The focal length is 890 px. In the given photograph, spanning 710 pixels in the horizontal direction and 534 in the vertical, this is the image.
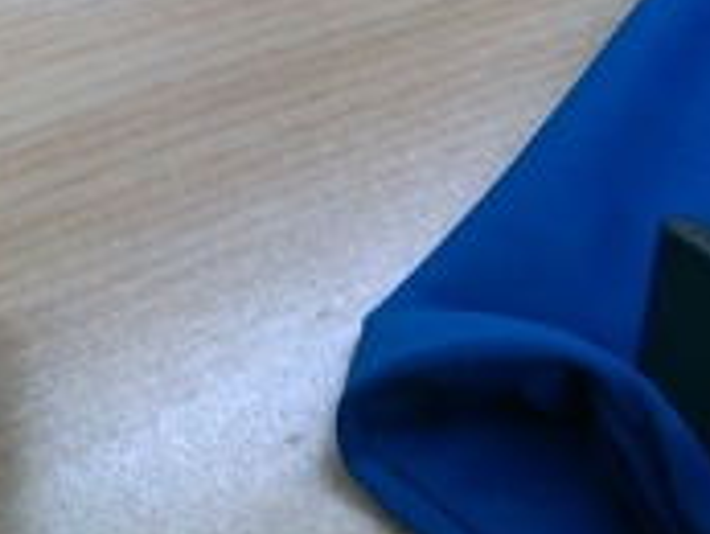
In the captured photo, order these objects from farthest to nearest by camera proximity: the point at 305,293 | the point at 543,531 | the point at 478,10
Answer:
the point at 478,10 → the point at 305,293 → the point at 543,531

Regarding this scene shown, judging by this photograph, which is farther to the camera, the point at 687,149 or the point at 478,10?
the point at 478,10

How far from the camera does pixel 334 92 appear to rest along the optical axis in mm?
126

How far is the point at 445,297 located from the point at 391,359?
0.014m

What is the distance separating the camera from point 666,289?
0.092 metres

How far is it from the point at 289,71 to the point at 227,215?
0.025 meters

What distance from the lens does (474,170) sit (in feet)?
0.404

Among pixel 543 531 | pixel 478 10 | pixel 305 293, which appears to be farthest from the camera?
pixel 478 10

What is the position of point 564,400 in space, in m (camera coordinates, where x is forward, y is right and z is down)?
(0.092, 0.020, 0.013)

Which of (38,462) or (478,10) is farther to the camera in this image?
(478,10)

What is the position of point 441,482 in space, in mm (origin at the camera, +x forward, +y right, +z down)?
(89, 8, 21)

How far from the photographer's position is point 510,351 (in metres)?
0.088

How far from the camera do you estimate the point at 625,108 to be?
11.3 centimetres

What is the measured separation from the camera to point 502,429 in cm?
9.2

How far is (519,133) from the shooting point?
0.127 m

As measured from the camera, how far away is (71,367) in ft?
0.339

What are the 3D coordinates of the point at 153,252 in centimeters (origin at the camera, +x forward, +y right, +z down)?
(11.1, -2.6, -0.2)

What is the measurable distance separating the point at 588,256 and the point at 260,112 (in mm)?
48

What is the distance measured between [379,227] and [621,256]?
3.0 cm

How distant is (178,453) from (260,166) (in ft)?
0.131

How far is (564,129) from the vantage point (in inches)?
4.36

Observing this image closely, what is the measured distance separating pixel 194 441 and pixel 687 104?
7.5 centimetres

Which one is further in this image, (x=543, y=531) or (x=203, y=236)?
(x=203, y=236)
